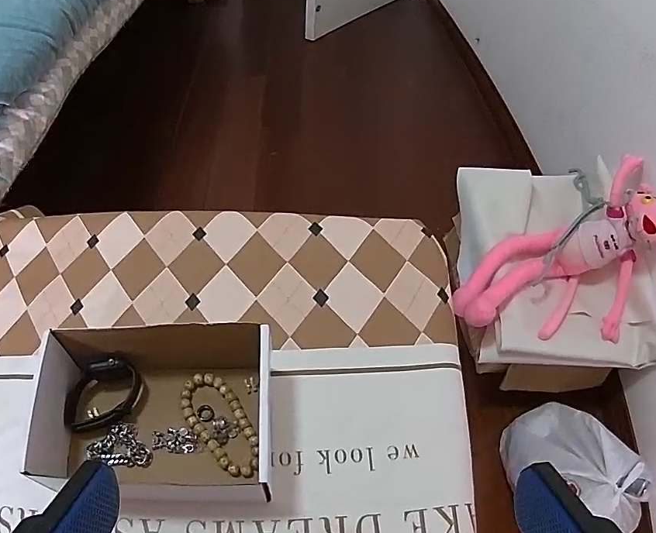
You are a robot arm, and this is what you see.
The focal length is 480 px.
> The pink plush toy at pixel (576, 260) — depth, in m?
0.793 m.
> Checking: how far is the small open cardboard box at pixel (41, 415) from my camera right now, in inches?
12.0 in.
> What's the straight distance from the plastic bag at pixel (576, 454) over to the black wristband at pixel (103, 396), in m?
0.705 m.
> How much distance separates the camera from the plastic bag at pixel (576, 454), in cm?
67.0 cm.
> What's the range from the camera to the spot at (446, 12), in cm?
188.0 cm.
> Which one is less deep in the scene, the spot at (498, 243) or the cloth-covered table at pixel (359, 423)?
The cloth-covered table at pixel (359, 423).
